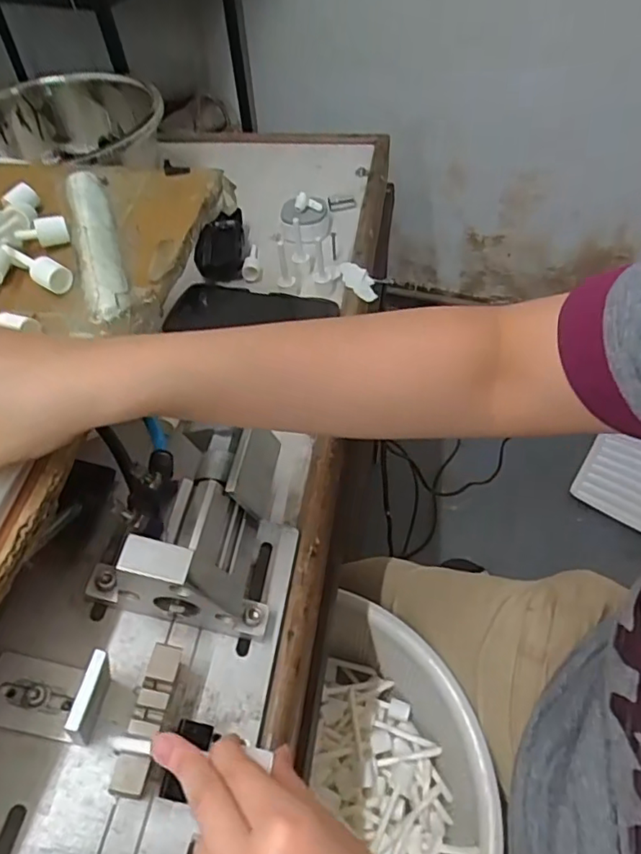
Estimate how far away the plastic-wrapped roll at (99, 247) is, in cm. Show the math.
Opposite edges: (78, 170), (111, 322)
Actual span ≈ 10.8 cm
Span in the image = √((111 - 78)² + (322 - 170)²) = 156 px
Focal length ≈ 570 px
Depth = focal length × actual span / span in the image = 570 × 10.8 / 156 = 39.5 cm
